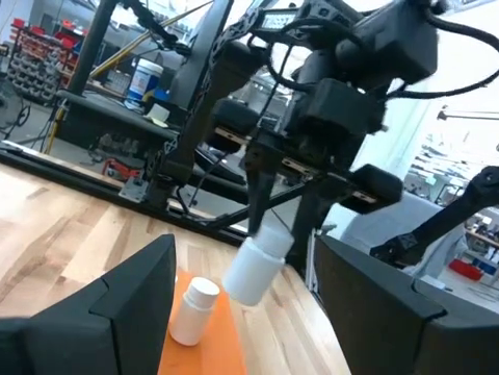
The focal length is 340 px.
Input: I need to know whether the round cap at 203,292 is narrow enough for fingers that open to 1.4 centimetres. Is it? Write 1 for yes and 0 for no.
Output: 0
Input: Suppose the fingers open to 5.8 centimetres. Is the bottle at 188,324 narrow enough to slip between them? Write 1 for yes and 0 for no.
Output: 1
